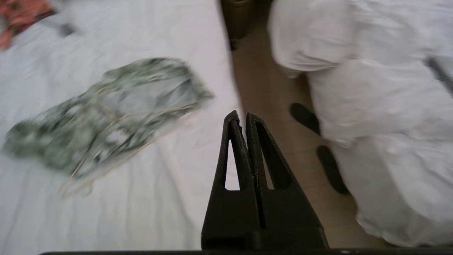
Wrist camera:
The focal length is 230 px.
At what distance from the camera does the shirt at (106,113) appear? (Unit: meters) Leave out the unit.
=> 0.620
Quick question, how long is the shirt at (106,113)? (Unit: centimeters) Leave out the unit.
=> 46.2
